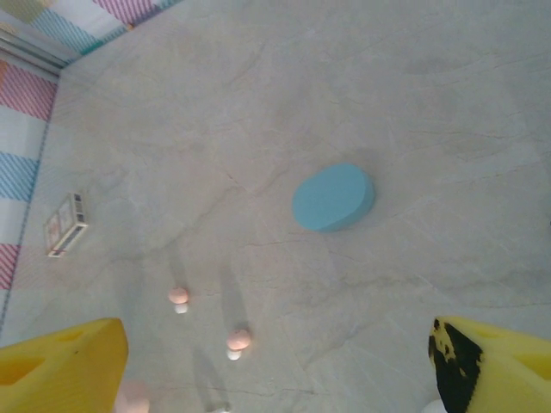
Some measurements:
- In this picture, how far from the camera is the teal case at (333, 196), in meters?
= 0.237
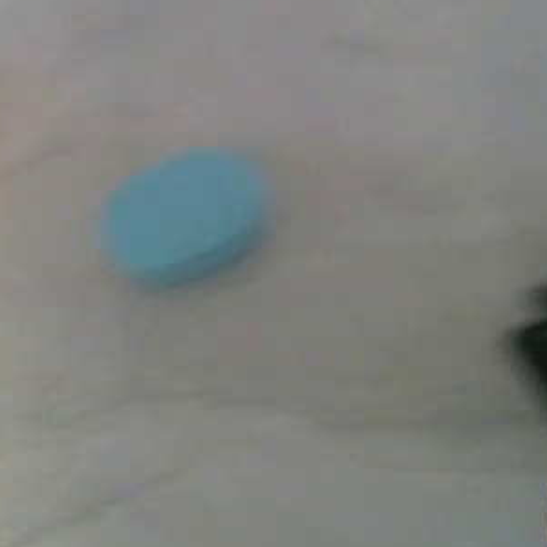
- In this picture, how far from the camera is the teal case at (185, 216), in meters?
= 0.251
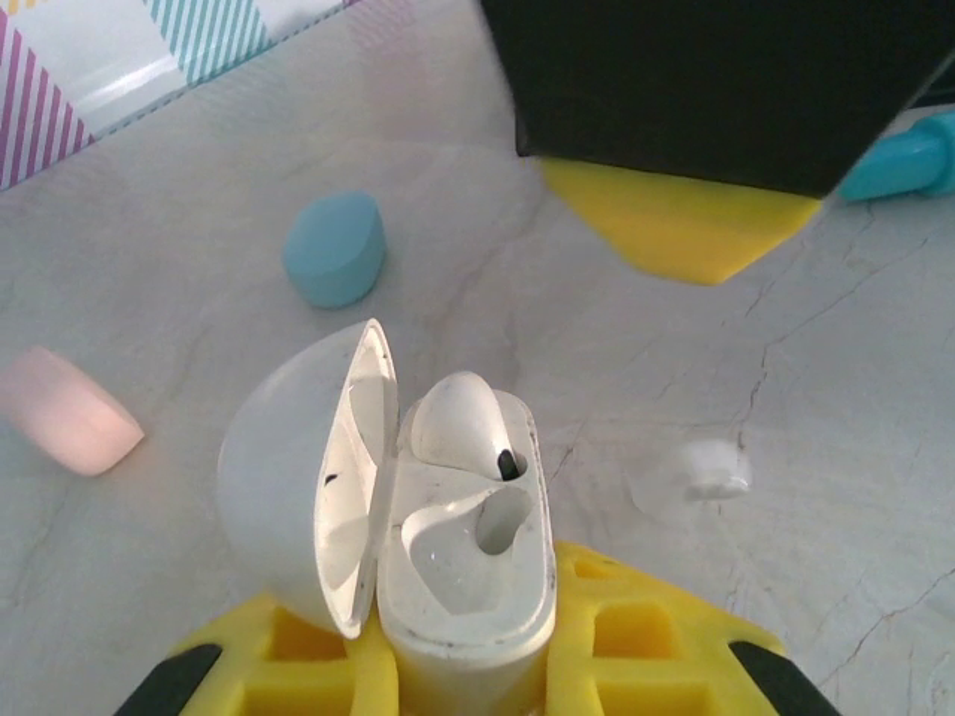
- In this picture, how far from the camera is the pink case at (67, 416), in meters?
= 0.198
